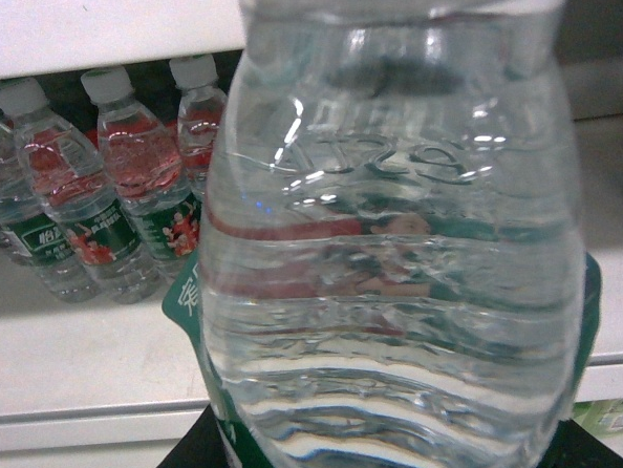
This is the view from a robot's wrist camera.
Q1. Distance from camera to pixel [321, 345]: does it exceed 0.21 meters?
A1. no

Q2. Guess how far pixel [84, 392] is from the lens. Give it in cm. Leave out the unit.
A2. 36.6

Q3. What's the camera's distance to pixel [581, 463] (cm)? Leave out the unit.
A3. 5.9

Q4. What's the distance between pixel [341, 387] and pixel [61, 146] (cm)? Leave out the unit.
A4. 34.9

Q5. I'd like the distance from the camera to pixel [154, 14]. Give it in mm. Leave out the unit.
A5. 154

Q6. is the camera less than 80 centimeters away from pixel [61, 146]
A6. yes

